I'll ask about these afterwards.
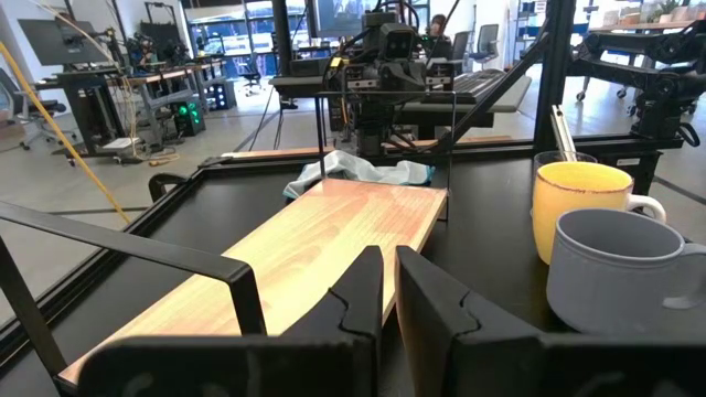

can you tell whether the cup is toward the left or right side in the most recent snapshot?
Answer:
Right
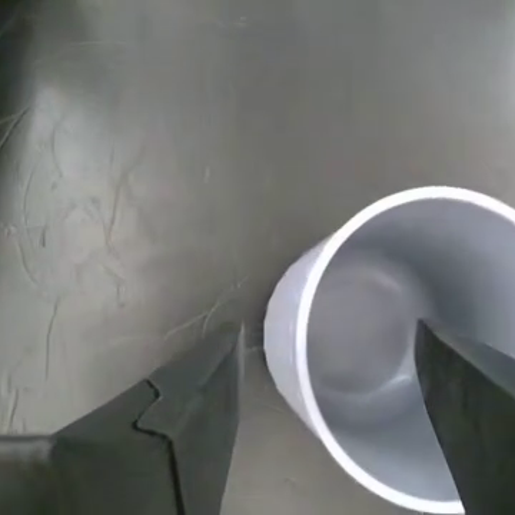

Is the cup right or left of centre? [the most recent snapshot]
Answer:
Right
